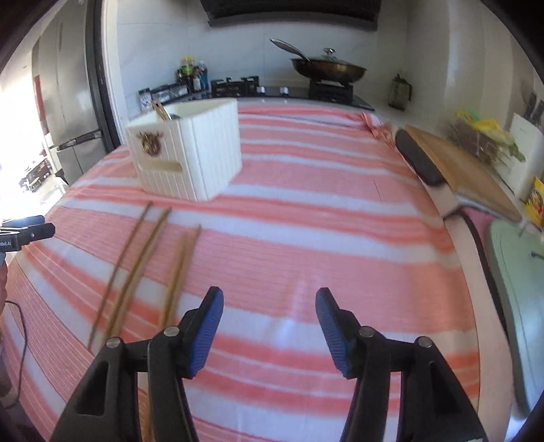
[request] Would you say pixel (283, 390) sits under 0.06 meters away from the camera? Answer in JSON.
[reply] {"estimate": false}
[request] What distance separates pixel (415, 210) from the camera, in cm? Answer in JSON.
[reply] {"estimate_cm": 25.1}
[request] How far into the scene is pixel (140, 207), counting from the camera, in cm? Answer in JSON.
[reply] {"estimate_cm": 28.5}
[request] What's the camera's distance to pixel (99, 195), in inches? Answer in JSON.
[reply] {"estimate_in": 12.6}
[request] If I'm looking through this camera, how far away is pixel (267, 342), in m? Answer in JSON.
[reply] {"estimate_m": 0.157}
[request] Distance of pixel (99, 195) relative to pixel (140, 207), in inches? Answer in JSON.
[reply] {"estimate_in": 6.0}
